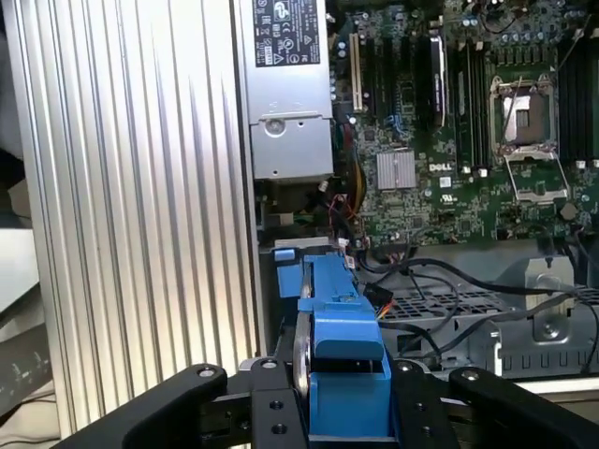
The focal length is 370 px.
Q: does point (428, 345) sit further than 0.6 meters away from the lens
True or false?
A: false
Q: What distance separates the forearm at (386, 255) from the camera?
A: forearm not found
Q: What's the straight distance from point (269, 129) over to point (313, 145)?
A: 0.038 meters
